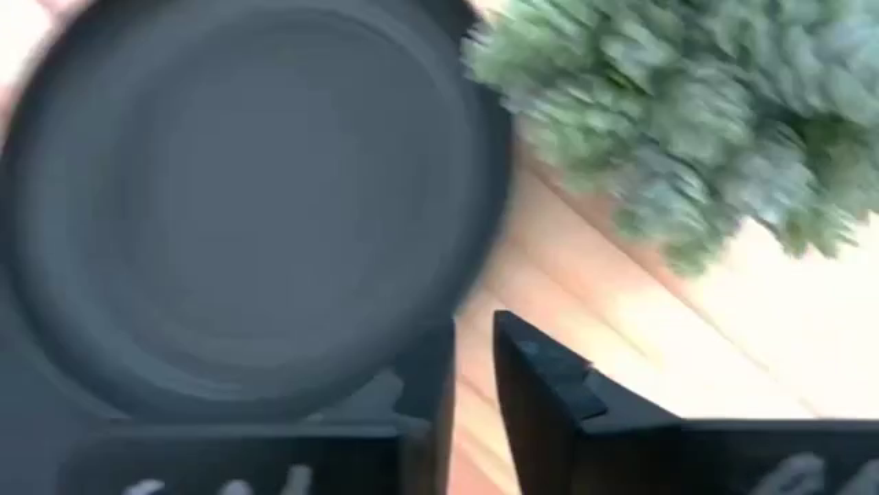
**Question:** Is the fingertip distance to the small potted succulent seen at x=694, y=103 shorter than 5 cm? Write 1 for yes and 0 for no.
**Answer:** 0

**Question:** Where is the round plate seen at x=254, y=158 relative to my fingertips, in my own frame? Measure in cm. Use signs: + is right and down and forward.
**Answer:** [-10.8, -1.9, +14.1]

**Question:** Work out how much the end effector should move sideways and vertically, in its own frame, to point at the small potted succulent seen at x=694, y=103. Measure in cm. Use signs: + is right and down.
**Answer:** [+4.9, -5.2]

